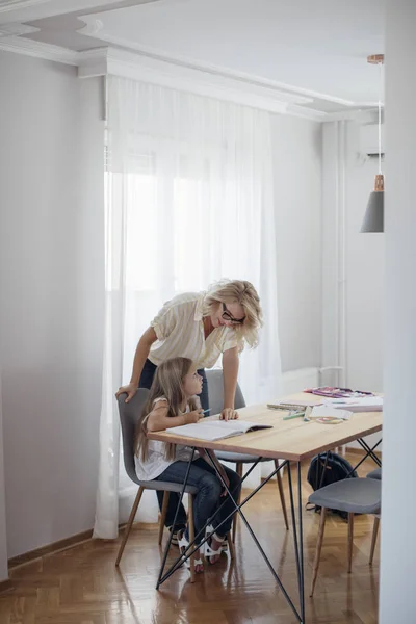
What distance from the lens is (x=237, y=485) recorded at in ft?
13.7

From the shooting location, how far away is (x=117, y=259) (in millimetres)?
4559

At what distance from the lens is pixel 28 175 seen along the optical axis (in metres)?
4.25

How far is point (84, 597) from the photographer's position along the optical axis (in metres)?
3.81

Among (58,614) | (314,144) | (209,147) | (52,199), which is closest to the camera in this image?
(58,614)

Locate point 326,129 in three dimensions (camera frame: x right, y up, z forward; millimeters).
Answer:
(902, 1394, 6527)

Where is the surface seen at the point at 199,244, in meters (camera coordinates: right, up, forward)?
(-0.05, 0.40, 5.10)

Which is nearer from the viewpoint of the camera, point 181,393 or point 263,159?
point 181,393

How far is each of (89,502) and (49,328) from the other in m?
1.02

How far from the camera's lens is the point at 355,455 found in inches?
254

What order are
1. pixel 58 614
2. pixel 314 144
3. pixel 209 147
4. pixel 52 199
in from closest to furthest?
pixel 58 614 < pixel 52 199 < pixel 209 147 < pixel 314 144

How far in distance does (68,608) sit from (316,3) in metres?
2.78

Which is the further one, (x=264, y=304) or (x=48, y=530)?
(x=264, y=304)

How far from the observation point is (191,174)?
5.01m

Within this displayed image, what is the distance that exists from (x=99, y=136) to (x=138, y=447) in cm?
170

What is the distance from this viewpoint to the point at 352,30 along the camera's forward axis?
3.99 m

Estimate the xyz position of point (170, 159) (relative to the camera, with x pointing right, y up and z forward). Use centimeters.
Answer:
(-21, 86, 484)

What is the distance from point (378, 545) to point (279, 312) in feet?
7.18

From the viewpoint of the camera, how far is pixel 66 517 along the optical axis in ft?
14.9

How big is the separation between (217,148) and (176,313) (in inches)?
58.3

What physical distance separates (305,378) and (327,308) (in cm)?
59

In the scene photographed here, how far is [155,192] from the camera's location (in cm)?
476

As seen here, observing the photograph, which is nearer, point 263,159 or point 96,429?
point 96,429
